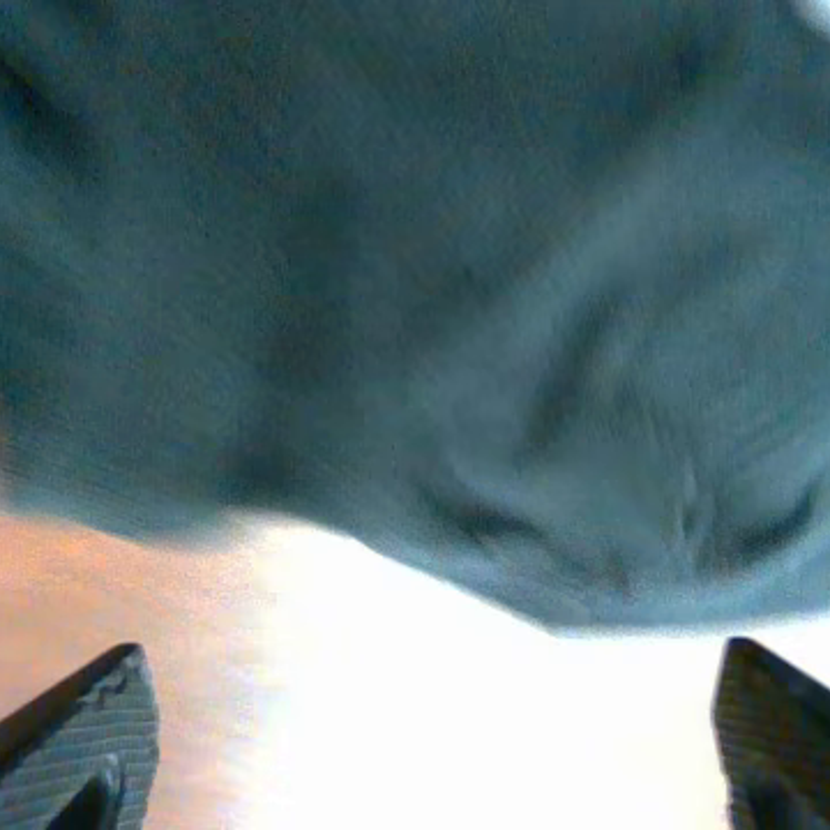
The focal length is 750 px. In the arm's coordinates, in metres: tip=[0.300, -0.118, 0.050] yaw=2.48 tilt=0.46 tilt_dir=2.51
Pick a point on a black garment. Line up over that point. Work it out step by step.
Black garment: at (568, 289)
Going straight down, the gripper lands at: (290, 463)
Error right in the picture ≈ 0.063 m
Error up in the picture ≈ 0.028 m
Picture right, in the arm's axes = (cos(yaw), sin(yaw)) = (cos(2.48), sin(2.48)) = (-0.789, 0.614)
Picture up, in the arm's axes = (-sin(yaw), cos(yaw)) = (-0.614, -0.789)
Move = error right × picture right + error up × picture up = 0.063 × (-0.789, 0.614) + 0.028 × (-0.614, -0.789) = (-0.067, 0.017) m
Target = tip + move = (0.300, -0.118) + (-0.067, 0.017) = (0.233, -0.101) m
Distance to move = √((-0.067)² + 0.017²) = 0.069 m
Lined up to begin with (within 0.02 m)? 0.069 ≥ 0.02, so no
